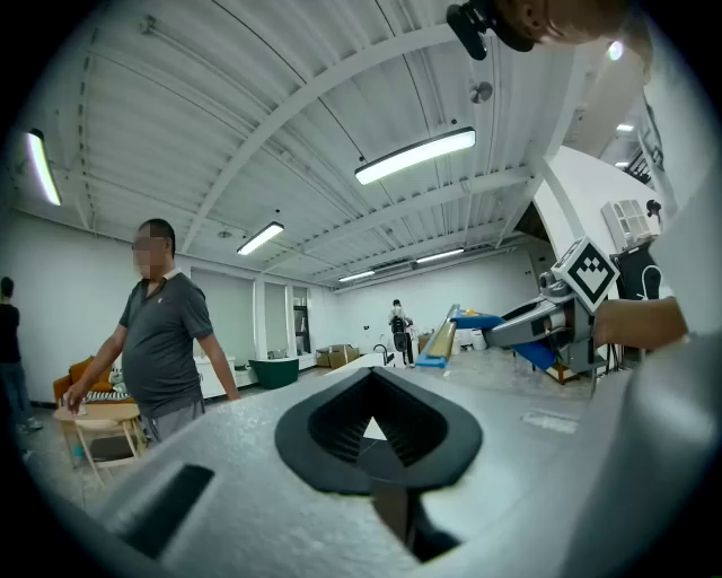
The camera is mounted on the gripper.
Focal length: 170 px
**Question:** What's the depth of the point at column 481, row 259 in this frame? Answer in meters. Number only.
**Answer:** 4.53

**Question:** Can you tell how far the point at column 408, row 290 is from the camera? Answer in meters. Number only.
**Answer:** 5.32

**Question:** How far is the point at column 239, row 202 from me, looking through this camera? Answer in meters. Number only.
**Answer:** 1.82

**Question:** Camera-wise, the point at column 385, row 203 or the point at column 442, row 303, which is closer?
**Answer:** point at column 385, row 203

**Question:** From this vantage point, how far off is the point at column 441, row 200? Answer in meters. Number only.
**Answer:** 2.17

**Question:** Tell me the distance from the viewpoint to the point at column 438, row 200. Answer in meters. Number only.
**Answer:** 2.17

